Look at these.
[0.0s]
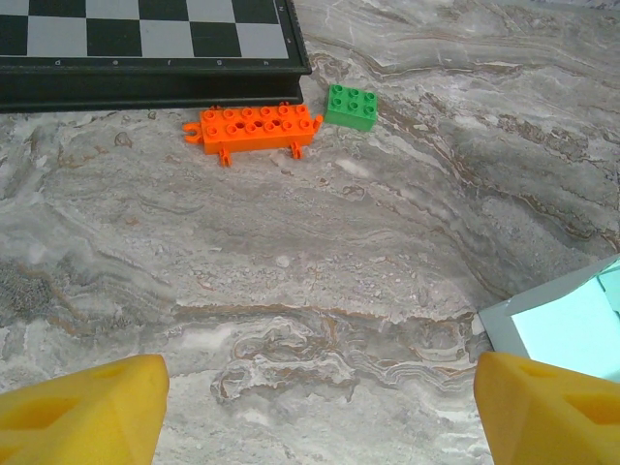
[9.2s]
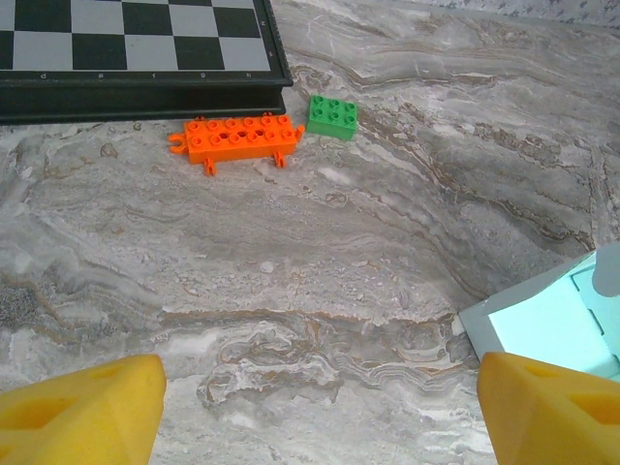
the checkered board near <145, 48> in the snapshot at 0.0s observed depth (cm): 31
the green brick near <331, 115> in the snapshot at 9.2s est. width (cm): 5
